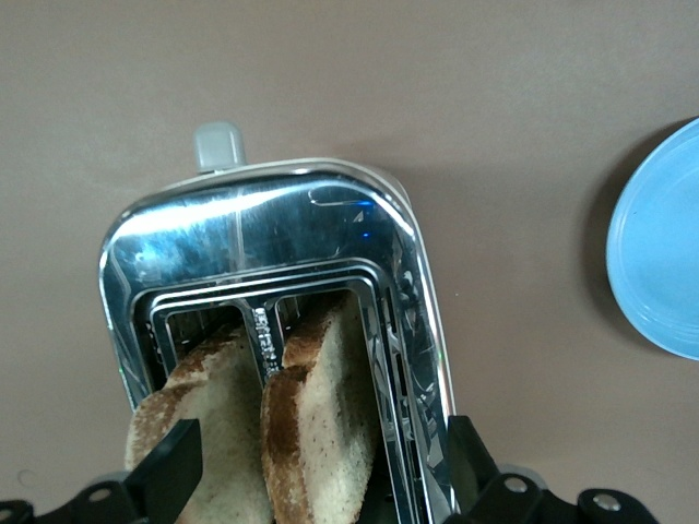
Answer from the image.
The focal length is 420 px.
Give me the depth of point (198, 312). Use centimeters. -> 20.5
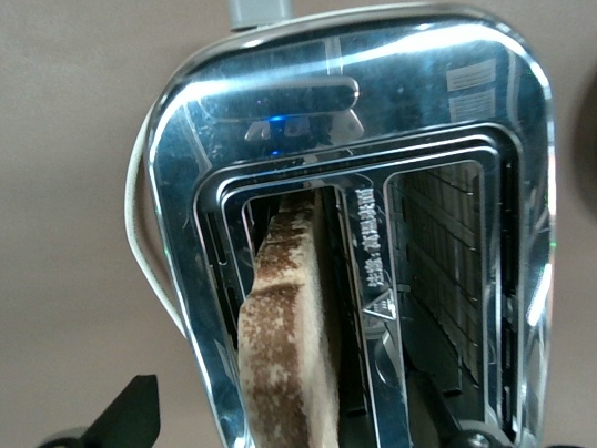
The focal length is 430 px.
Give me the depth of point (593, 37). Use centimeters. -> 31.6
